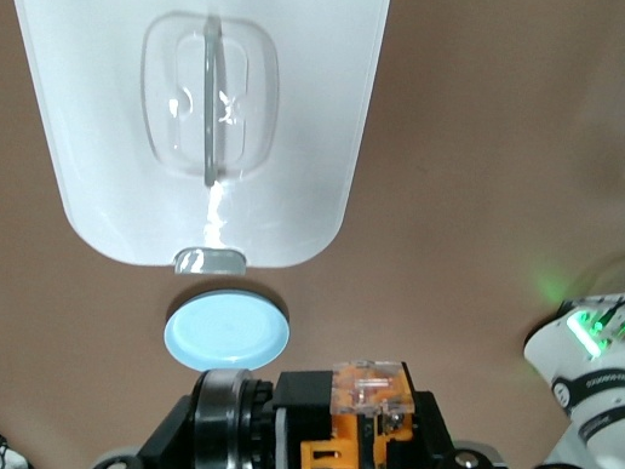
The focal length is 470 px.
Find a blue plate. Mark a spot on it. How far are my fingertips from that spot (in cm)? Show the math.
Where the fingertips would meet: pixel (306, 410), depth ≈ 16.4 cm
Blue plate: pixel (225, 329), depth ≈ 72.6 cm
Forward = object depth - fingertip depth = 72.6 - 16.4 = 56.2 cm
Right of the fingertips ≈ -16.1 cm
Down from the fingertips ≈ 7.9 cm
Straight-line distance = √(forward² + right² + down²) = √(56.2² + (-16.1)² + 7.9²) = 59.0 cm
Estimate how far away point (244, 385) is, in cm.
13.9
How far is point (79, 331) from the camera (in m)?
0.687
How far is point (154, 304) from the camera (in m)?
0.678
